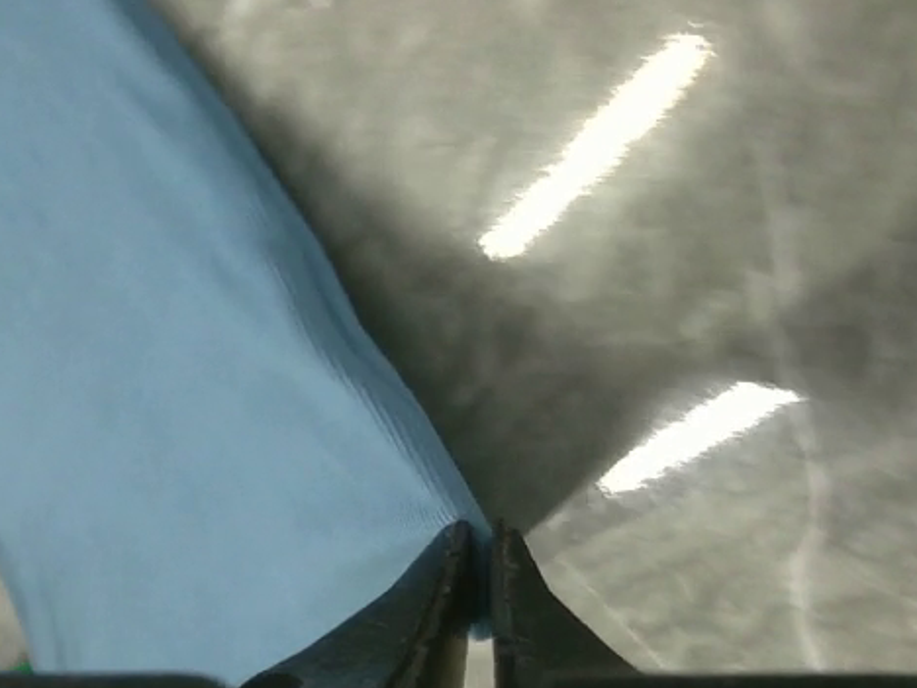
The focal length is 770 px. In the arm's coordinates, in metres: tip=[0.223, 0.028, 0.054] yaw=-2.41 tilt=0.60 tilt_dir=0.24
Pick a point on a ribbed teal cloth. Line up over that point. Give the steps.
Ribbed teal cloth: pixel (120, 351)
Spot straight below the gripper: (587, 429)
Error right in the picture ≈ -0.165 m
Error up in the picture ≈ -0.019 m (measured in the arm's xy plane; from this camera angle, the point appears above the landing spot)
Picture right, in the arm's axes = (cos(yaw), sin(yaw)) = (cos(-2.41), sin(-2.41)) = (-0.744, -0.668)
Picture up, in the arm's axes = (-sin(yaw), cos(yaw)) = (0.668, -0.744)
Move = error right * picture right + error up * picture up = -0.165 * (-0.744, -0.668) + (-0.019) * (0.668, -0.744) = (0.110, 0.124) m
New position = tip + move = (0.223, 0.028) + (0.110, 0.124) = (0.333, 0.152) m
Length of the move = sqrt(0.110^2 + 0.124^2) = 0.166 m
Lined up already (within 0.02 m)? 0.166 >= 0.02, so no
